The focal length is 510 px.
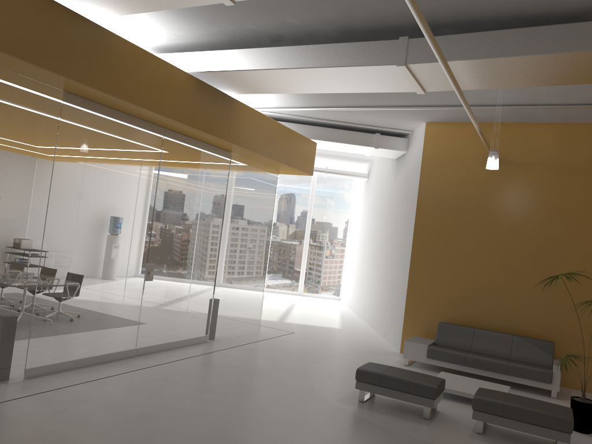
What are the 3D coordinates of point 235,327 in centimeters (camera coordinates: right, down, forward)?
(-112, 196, 952)

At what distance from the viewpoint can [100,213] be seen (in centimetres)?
649

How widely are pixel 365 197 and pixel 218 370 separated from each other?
9.51 metres

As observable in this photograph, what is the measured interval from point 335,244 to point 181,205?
10629mm

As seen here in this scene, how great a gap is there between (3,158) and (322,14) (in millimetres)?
3780

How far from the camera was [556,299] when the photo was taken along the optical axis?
28.7 feet

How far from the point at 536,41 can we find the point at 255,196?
5.74 m

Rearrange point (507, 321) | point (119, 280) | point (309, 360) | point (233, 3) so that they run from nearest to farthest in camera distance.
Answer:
point (233, 3) → point (119, 280) → point (309, 360) → point (507, 321)

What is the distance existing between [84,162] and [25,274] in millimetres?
1471

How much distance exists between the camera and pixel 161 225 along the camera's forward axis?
24.6 ft

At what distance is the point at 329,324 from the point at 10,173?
27.6ft

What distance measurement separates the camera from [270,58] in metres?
6.55

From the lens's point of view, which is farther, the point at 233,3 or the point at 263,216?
the point at 263,216

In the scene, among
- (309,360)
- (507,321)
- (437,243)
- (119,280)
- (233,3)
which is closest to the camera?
(233,3)

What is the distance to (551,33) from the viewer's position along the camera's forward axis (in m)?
5.10

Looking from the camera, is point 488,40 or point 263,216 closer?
point 488,40

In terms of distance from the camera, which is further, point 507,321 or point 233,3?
point 507,321

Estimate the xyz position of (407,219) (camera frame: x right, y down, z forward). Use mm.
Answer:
(2283, -53, 10465)

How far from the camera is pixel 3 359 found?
5496 millimetres

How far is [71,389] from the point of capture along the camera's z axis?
559 cm

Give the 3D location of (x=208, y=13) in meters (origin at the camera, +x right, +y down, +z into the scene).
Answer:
(-1.05, -2.52, 6.20)

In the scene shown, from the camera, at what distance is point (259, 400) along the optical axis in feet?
19.7

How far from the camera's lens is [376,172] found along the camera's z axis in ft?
46.8
